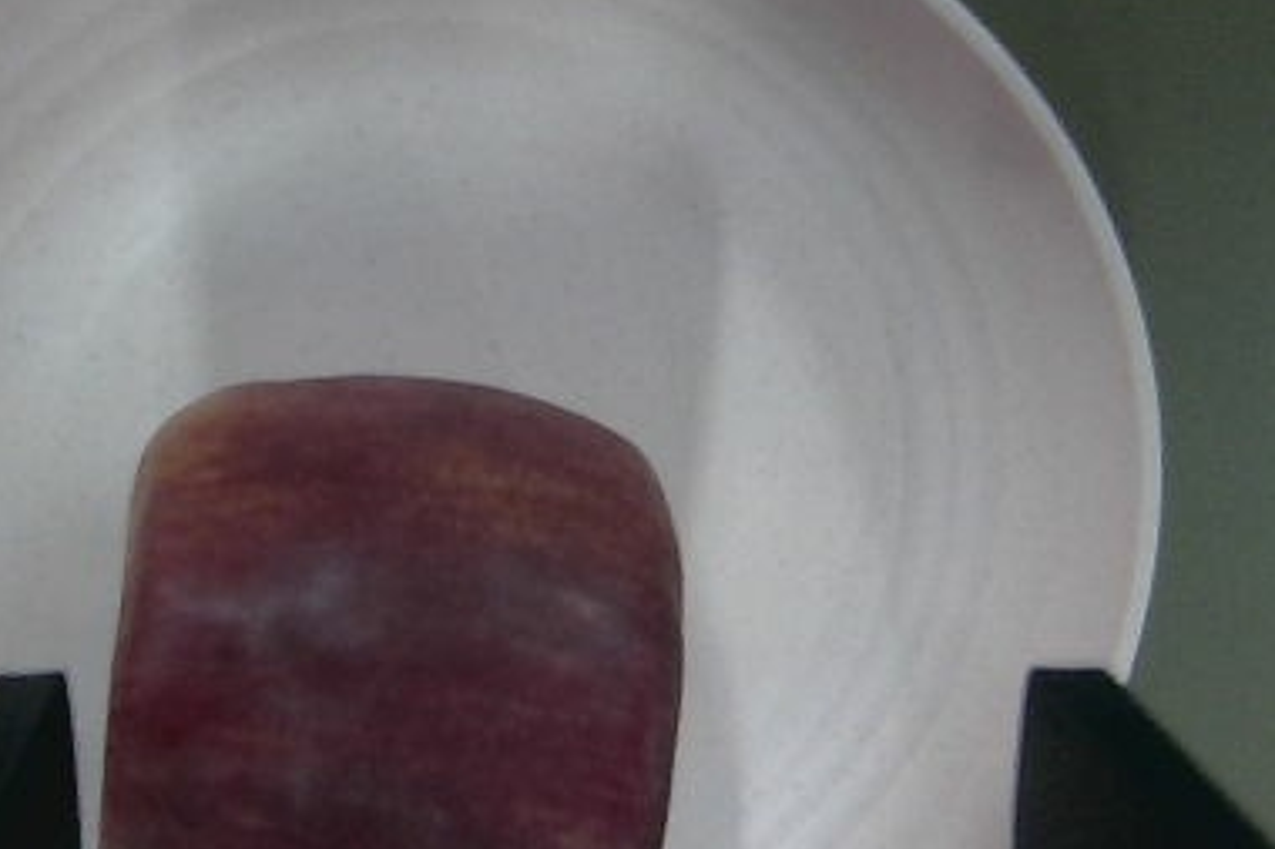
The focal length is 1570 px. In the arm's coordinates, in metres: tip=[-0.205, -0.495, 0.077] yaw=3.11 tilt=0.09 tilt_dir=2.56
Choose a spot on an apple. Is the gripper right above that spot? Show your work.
Apple: pixel (387, 743)
Where the gripper would land: (542, 713)
Offset right in the image ≈ -0.016 m
Offset up in the image ≈ -0.003 m
Image right, in the arm's axes = (cos(yaw), sin(yaw)) = (cos(3.11), sin(3.11)) = (-1.000, 0.032)
Image up, in the arm's axes = (-sin(yaw), cos(yaw)) = (-0.032, -1.000)
Move = offset right × image right + offset up × image up = -0.016 × (-1.000, 0.032) + (-0.003) × (-0.032, -1.000) = (0.016, 0.002) m
Goal = tip + move = (-0.205, -0.495) + (0.016, 0.002) = (-0.189, -0.493) m
Distance to move = √(0.016² + 0.002²) = 0.016 m
Lined up (within 0.02 m)? 0.016 < 0.02, so yes
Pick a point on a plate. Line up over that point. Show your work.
Plate: pixel (437, 105)
Where the gripper would land: (542, 713)
Offset right in the image ≈ -0.006 m
Offset up in the image ≈ 0.054 m
Image right, in the arm's axes = (cos(yaw), sin(yaw)) = (cos(3.11), sin(3.11)) = (-1.000, 0.032)
Image up, in the arm's axes = (-sin(yaw), cos(yaw)) = (-0.032, -1.000)
Move = offset right × image right + offset up × image up = -0.006 × (-1.000, 0.032) + 0.054 × (-0.032, -1.000) = (0.004, -0.054) m
Goal = tip + move = (-0.205, -0.495) + (0.004, -0.054) = (-0.201, -0.549) m
Distance to move = √(0.004² + (-0.054)²) = 0.054 m
Lined up before moving (within 0.02 m)? 0.054 ≥ 0.02, so no
